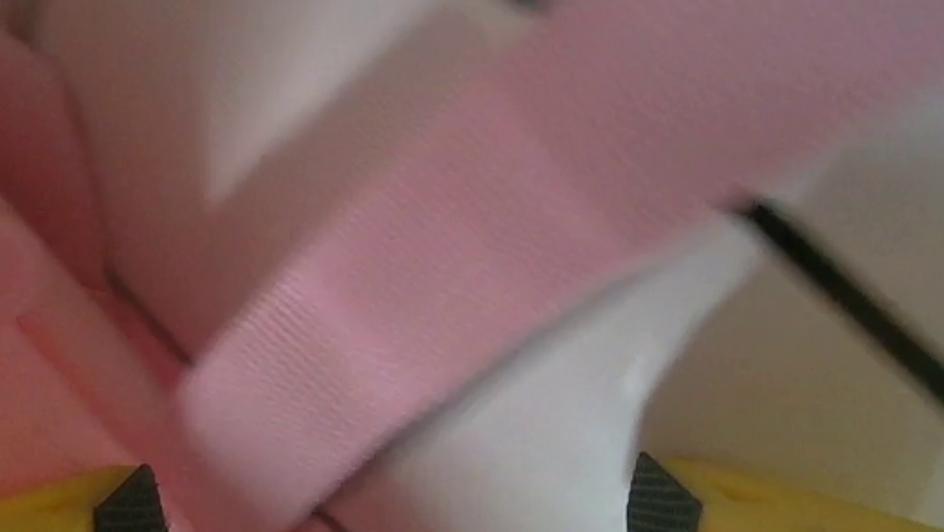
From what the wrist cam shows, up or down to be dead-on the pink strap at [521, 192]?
up

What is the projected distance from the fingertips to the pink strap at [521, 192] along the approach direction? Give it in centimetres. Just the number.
1.3

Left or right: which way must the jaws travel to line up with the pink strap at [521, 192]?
right

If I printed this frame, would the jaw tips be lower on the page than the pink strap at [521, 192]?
yes

